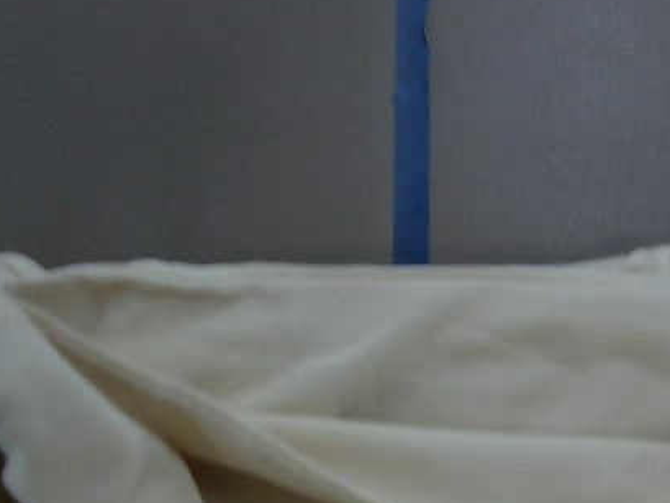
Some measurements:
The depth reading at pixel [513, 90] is 22.0 centimeters.
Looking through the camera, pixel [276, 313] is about 18.7 centimeters away.
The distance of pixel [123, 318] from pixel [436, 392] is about 7.9 centimeters.
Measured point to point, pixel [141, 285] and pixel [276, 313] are 3.4 centimeters apart.
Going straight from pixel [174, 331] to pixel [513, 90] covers 11.7 centimeters.
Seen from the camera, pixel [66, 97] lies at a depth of 22.1 centimeters.
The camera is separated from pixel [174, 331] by 18.5 centimeters.
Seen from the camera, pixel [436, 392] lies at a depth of 18.0 centimeters.
